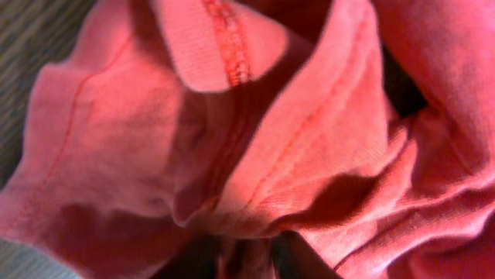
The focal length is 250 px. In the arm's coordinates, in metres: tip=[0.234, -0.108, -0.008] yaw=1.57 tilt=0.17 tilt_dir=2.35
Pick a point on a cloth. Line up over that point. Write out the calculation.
Cloth: pixel (217, 128)
Going straight down, the gripper lands at: (244, 230)
Offset right in the image ≈ -0.009 m
Offset up in the image ≈ 0.041 m
Image right, in the arm's axes = (cos(yaw), sin(yaw)) = (cos(1.57), sin(1.57)) = (0.001, 1.000)
Image up, in the arm's axes = (-sin(yaw), cos(yaw)) = (-1.000, 0.001)
Move = offset right * image right + offset up * image up = -0.009 * (0.001, 1.000) + 0.041 * (-1.000, 0.001) = (-0.041, -0.009) m
New position = tip + move = (0.234, -0.108) + (-0.041, -0.009) = (0.193, -0.117) m
Length of the move = sqrt((-0.041)^2 + (-0.009)^2) = 0.042 m
Lined up before moving (within 0.02 m)? 0.042 >= 0.02, so no
